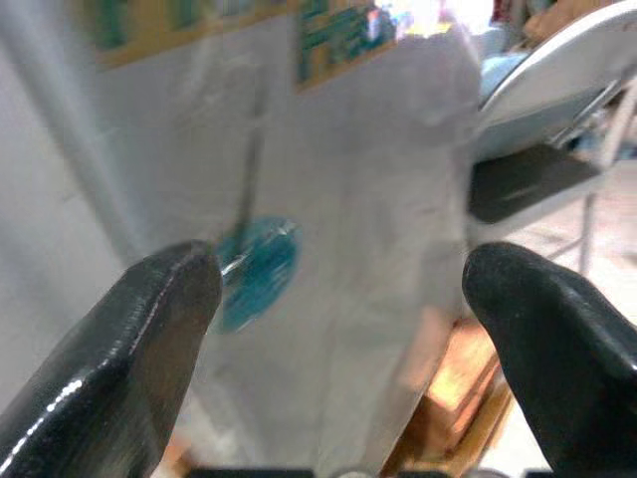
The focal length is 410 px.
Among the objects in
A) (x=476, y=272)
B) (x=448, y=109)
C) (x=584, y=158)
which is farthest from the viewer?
(x=584, y=158)

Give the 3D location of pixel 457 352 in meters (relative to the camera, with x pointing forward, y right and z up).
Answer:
(0.775, 0.268, -0.218)

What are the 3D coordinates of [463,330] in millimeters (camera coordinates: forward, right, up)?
(811, 292, -184)

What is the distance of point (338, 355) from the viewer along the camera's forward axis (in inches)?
13.96

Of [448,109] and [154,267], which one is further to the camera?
[448,109]

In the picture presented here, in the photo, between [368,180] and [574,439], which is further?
[368,180]

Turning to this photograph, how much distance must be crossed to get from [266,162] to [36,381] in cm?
16.4

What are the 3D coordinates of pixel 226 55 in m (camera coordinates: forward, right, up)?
(0.172, -0.039, 0.078)

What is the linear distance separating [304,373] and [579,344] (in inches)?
10.76

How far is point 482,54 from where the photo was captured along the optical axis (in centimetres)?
43.5

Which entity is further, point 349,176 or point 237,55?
point 349,176

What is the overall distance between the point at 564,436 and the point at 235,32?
0.580ft

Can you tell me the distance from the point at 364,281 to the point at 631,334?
11.45 inches

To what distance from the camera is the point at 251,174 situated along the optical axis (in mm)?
204

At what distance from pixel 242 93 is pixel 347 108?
0.085 meters

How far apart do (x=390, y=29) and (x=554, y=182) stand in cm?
74.9

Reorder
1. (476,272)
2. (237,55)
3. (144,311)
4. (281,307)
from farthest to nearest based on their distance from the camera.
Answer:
(281,307) → (237,55) → (476,272) → (144,311)

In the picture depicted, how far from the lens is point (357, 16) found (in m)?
0.230

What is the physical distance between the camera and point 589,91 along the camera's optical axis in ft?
2.394

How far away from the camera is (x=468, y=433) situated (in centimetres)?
79.2

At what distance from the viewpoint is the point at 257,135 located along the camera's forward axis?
199 millimetres

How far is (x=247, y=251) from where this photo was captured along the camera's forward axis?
21.9cm

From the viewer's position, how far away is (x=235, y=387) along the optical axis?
0.257 metres
